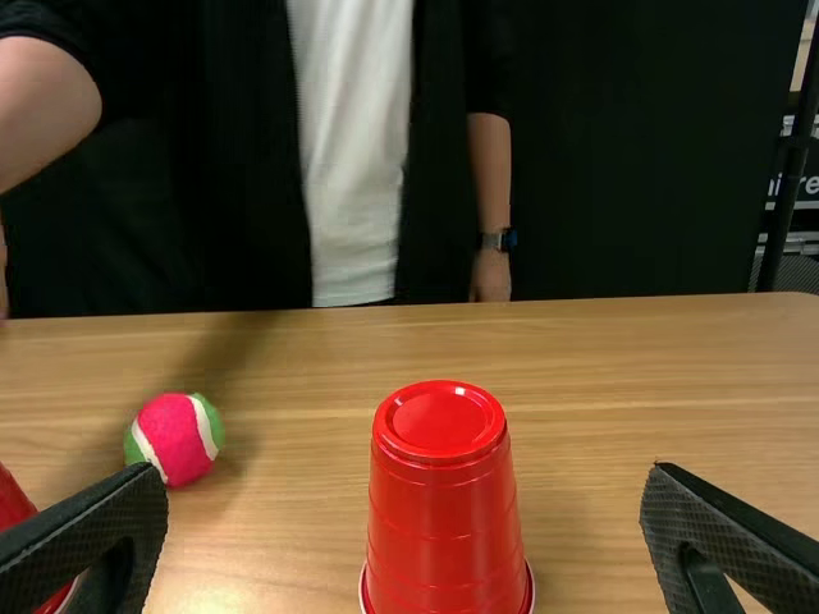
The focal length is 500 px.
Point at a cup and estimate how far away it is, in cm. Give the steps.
Location: (444, 544)
Edges: (370, 497), (516, 497)
Apparent span = 516 - 370 = 146 px
True span ~ 6.9 cm
Distance from the camera = focal length * true span / apparent span = 500 * 6.9 / 146 = 23.6 cm
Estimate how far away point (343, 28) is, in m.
0.544
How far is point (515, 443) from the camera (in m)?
0.385
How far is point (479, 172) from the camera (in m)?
0.649
